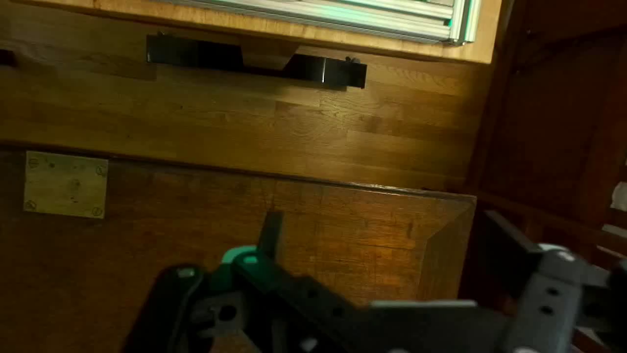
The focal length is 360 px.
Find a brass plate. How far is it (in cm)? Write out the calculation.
Position in the image: (65, 186)
Edges: (62, 214), (68, 155)
Size in the image = sqrt((68 - 62)^2 + (214 - 155)^2) = 59 px
Actual size: about 6.5 cm
Depth = focal length * actual size / size in the image = 360 * 6.5 / 59 = 39.7 cm
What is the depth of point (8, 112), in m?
1.053
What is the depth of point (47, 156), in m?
0.379
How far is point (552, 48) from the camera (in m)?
1.070
